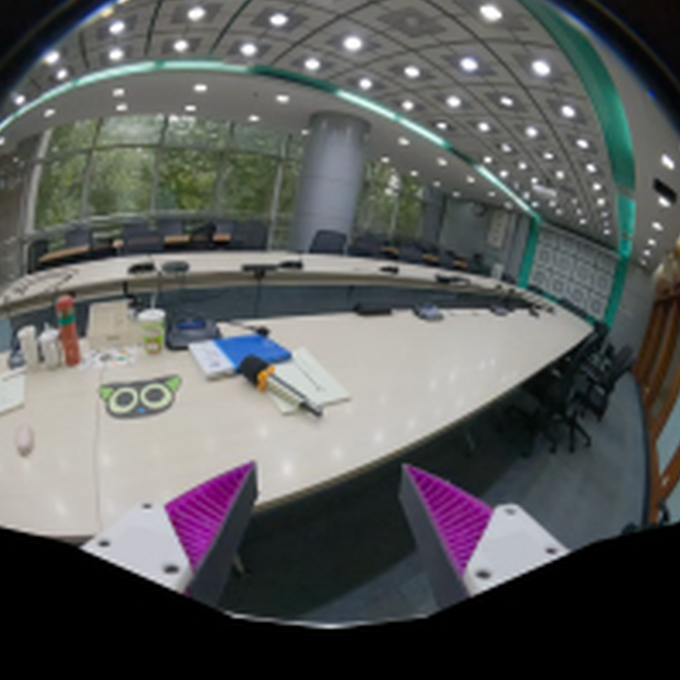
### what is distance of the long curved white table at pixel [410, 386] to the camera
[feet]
3.2

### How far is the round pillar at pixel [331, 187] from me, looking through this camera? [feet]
13.5

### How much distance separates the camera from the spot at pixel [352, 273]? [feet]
8.7

